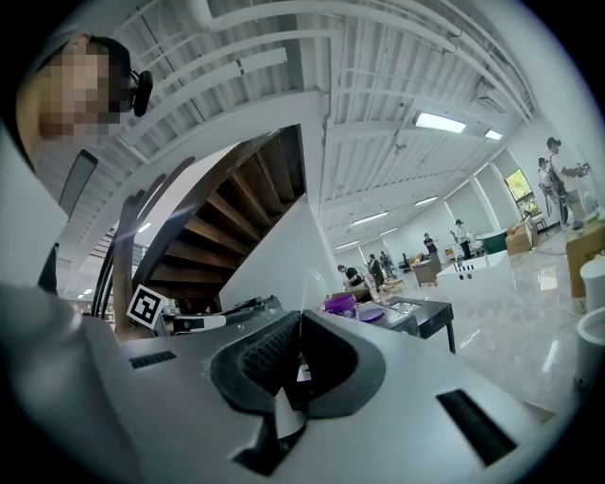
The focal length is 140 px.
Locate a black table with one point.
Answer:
(431, 315)

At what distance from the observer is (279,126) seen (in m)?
1.004

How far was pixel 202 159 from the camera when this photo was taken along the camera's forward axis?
102.8 cm

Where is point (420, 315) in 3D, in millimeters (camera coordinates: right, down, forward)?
(1034, 644, 937)

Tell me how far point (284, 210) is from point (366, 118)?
167.6cm

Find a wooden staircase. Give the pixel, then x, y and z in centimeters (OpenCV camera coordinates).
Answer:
(235, 204), at (-68.5, -38.4, 140.7)

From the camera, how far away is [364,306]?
0.943 metres

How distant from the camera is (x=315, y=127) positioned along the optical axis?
110.6 cm

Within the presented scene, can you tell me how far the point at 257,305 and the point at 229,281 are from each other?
4.464ft

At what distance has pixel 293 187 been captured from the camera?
2140mm

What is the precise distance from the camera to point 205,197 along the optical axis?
93.1cm

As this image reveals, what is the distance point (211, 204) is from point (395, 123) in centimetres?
228.6

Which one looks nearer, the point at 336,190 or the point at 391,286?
the point at 336,190

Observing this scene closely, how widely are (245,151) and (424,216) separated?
5.812 metres

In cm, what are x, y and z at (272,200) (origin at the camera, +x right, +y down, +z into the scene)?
(-36.9, -52.8, 181.7)

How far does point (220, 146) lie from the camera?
0.999 m

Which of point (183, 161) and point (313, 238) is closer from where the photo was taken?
point (183, 161)

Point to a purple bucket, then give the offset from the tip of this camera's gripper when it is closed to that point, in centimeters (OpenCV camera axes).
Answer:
[341, 305], offset (21.0, 27.0, 55.3)

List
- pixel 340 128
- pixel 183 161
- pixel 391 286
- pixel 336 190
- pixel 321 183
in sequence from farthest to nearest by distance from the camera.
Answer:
1. pixel 391 286
2. pixel 336 190
3. pixel 321 183
4. pixel 340 128
5. pixel 183 161

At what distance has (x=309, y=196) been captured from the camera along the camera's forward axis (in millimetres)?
2193
